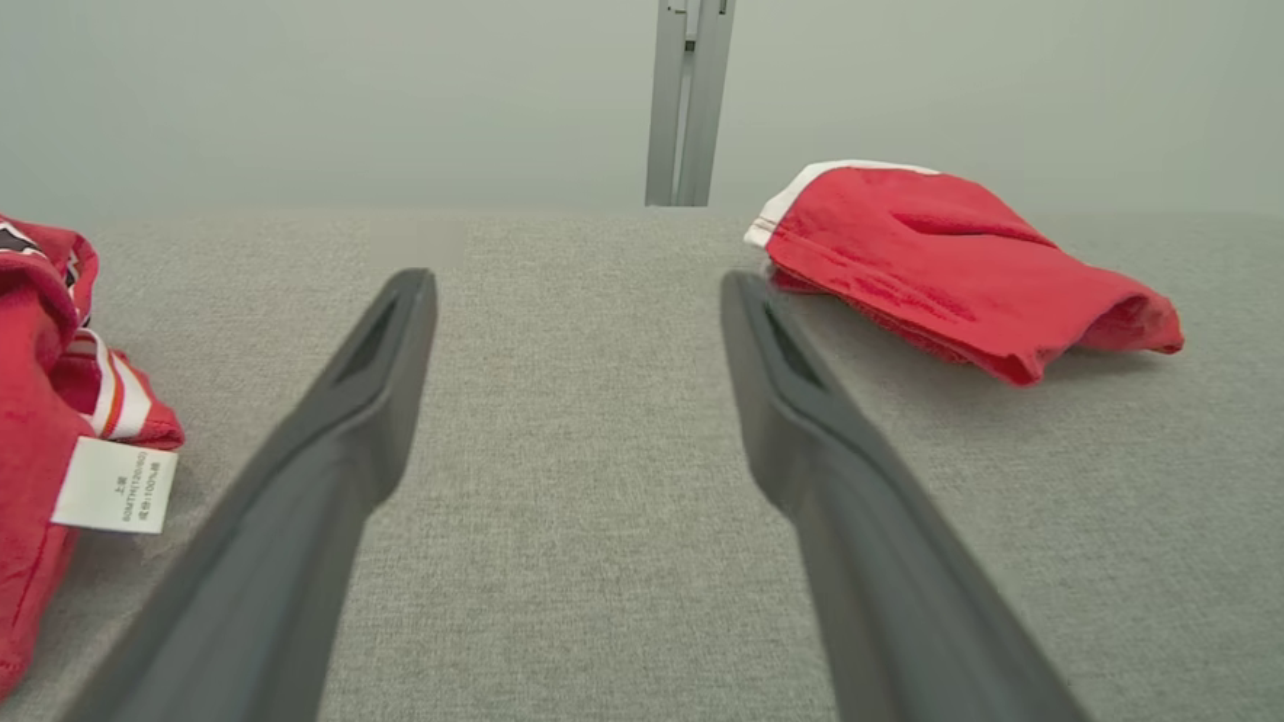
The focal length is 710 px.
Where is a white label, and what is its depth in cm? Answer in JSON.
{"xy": [114, 494], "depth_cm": 22.1}
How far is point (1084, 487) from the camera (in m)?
0.279
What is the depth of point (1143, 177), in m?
0.859
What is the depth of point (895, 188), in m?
0.386
